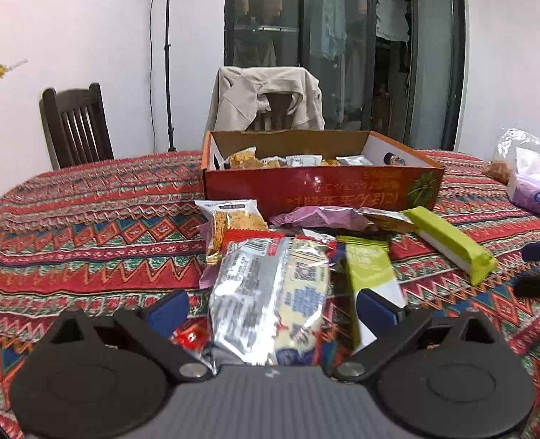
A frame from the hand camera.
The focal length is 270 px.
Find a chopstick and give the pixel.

I can't spot any chopstick.

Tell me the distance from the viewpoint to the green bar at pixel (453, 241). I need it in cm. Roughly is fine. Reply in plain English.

The green bar at pixel (453, 241) appears at a camera distance of 24 centimeters.

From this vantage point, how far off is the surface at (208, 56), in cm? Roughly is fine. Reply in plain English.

Measured from the camera, the surface at (208, 56) is 151 centimeters away.

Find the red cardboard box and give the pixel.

(323, 188)

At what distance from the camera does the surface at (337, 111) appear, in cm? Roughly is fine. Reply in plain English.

The surface at (337, 111) has a depth from the camera of 236 centimeters.

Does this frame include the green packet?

yep

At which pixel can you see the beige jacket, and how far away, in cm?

(239, 99), 112 centimeters

